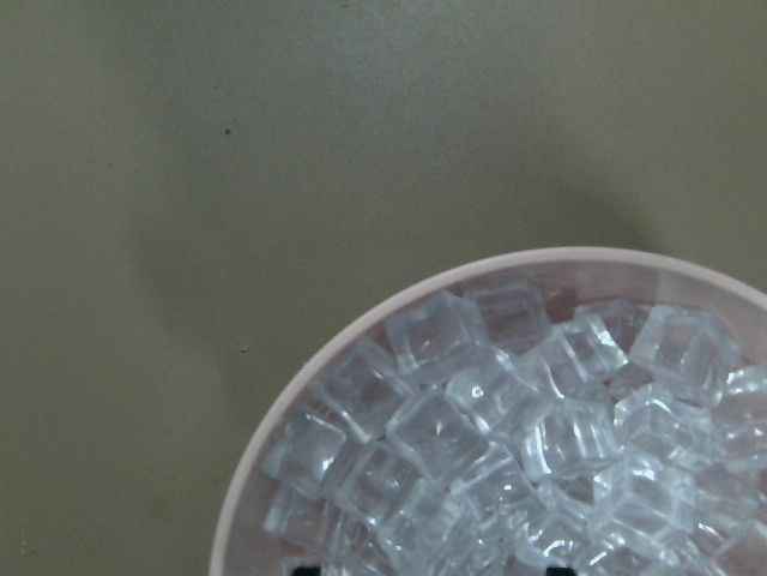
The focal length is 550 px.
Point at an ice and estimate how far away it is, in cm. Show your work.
Position in the image: (683, 347)
Edges: (668, 388), (706, 312)
Apparent span = √((706 - 668)² + (388 - 312)²) = 85 px
Real span ≈ 2.8 cm
Distance = focal length × real span / apparent span = 550 × 2.8 / 85 = 18.1 cm
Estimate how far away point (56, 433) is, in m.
0.251
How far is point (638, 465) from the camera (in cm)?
17.5
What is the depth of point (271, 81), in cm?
24.1
